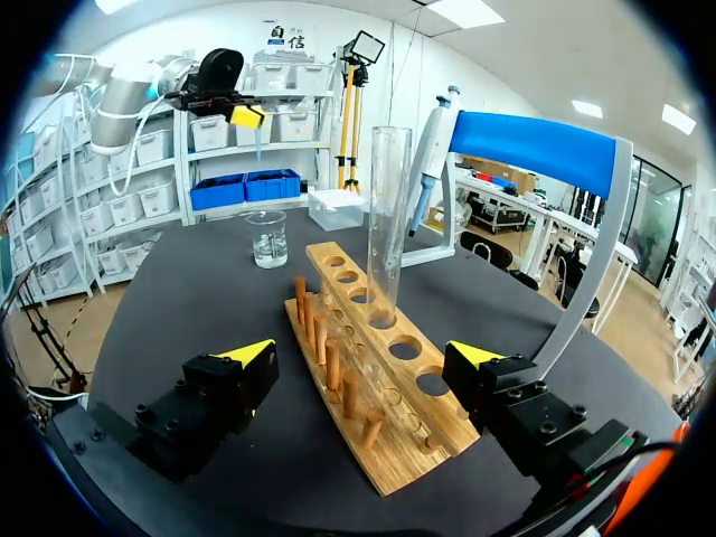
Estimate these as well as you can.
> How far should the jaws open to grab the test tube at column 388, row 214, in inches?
Approximately 0.8 in.
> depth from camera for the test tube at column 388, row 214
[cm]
Maybe 12.1 cm.
